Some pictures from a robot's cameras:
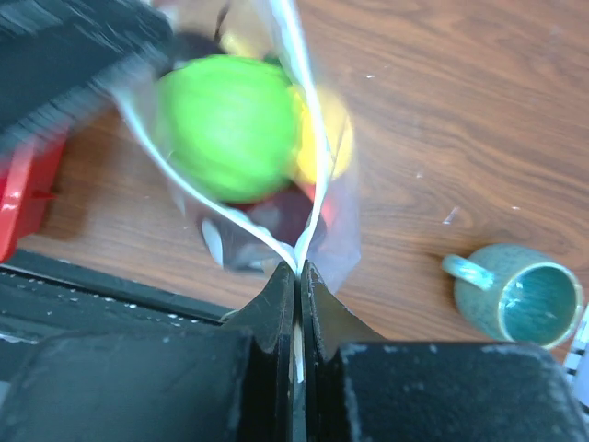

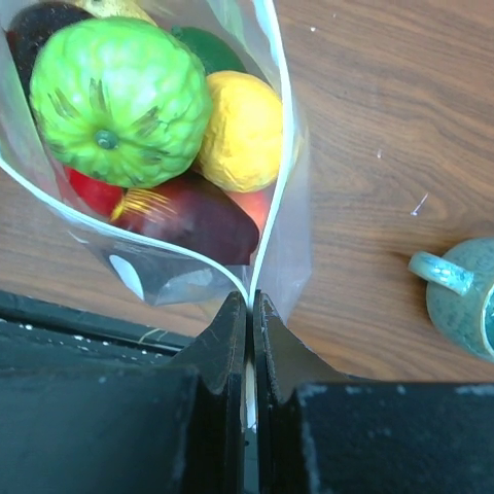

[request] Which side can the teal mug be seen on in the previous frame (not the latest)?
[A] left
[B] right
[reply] B
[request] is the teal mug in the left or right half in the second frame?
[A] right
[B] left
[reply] A
